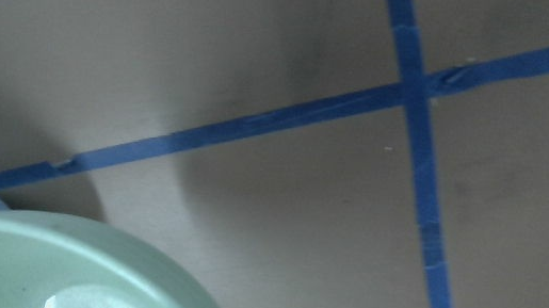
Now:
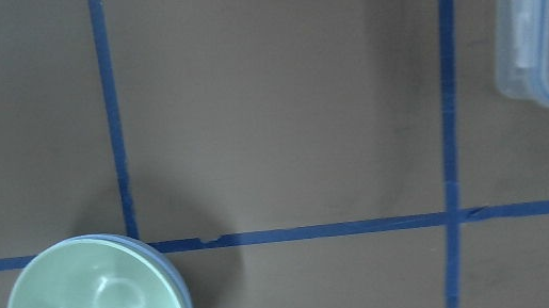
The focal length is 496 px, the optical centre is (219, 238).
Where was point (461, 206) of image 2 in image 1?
[427, 68]
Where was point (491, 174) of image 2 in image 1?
[478, 0]
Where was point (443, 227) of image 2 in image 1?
[402, 108]
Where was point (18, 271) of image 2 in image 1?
out of view
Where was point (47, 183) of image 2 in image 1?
out of view
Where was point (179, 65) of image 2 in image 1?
out of view
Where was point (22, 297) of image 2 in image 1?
out of view
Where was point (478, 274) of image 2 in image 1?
[467, 184]
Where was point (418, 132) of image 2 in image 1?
out of view
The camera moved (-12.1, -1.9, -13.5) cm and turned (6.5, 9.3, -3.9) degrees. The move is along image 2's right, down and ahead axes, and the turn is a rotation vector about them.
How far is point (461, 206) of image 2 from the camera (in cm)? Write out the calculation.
Same point in image 1: (427, 68)
Lens distortion: small
With the camera's turn undone = (427, 68) rotated by (-6.5, -9.3, 3.9) degrees = (341, 147)
Shift in x = 341 - 461 = -120 px
Pixels from centre = 341 - 219 = 122 px
Depth = (focal length × move right - pixels from centre × move ahead) / shift = (496 × (-12.1) - 122 × (-13.5)) / (-120) = (-6001.6 - (-1647)) / (-120) = -4354.6 / (-120) = 36.3 cm
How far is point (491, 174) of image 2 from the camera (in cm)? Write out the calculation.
Same point in image 1: (478, 0)
Lens distortion: small
With the camera's turn undone = (478, 0) rotated by (-6.5, -9.3, 3.9) degrees = (386, 92)
Shift in x = 386 - 491 = -105 px
Pixels from centre = 386 - 219 = 167 px
Depth = (focal length × move right - pixels from centre × move ahead) / shift = (496 × (-12.1) - 167 × (-13.5)) / (-105) = (-6001.6 - (-2254.5)) / (-105) = -3747.1 / (-105) = 35.7 cm
